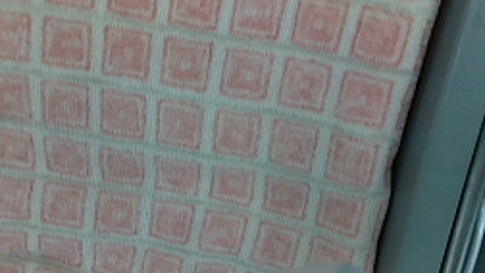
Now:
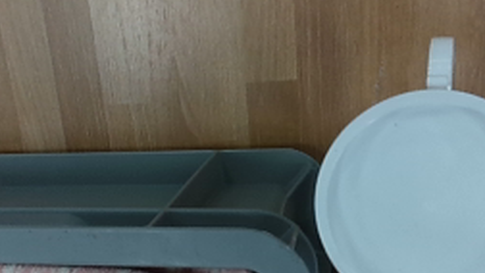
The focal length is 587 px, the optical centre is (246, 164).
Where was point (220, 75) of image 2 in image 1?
out of view
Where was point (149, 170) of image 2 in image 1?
out of view
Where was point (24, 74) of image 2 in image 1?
out of view
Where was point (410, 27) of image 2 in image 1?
out of view
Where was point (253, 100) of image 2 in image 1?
out of view
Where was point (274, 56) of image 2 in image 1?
out of view
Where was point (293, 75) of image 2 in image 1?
out of view
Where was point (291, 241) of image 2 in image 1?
out of view
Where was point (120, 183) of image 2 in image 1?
out of view
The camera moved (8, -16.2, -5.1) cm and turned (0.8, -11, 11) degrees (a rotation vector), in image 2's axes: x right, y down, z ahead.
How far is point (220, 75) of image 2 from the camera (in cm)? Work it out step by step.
Match in image 1: out of view, so can't triangulate
Depth ≈ 30.8 cm
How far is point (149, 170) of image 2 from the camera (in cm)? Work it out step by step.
Match in image 1: out of view, so can't triangulate
Depth ≈ 31.6 cm
